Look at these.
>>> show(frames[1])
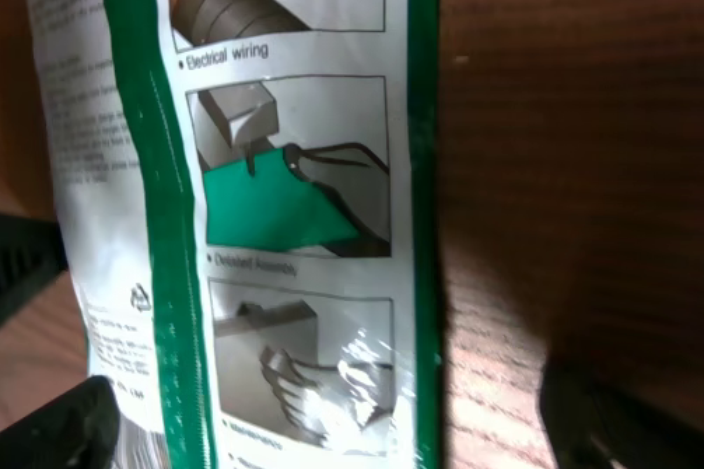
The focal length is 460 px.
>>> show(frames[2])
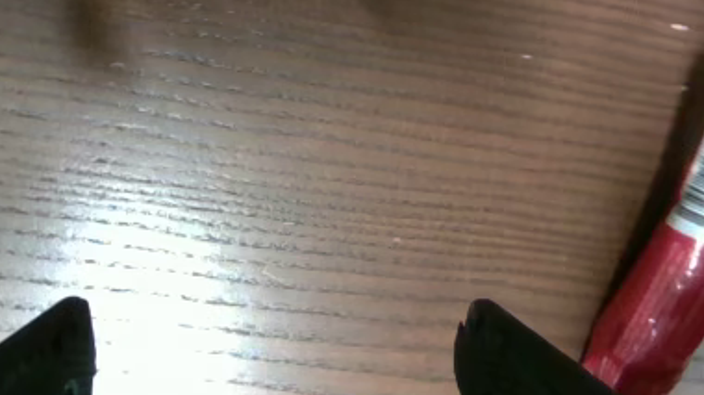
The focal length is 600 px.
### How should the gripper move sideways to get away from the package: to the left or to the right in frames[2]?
Left.

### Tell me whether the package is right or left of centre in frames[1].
Left.

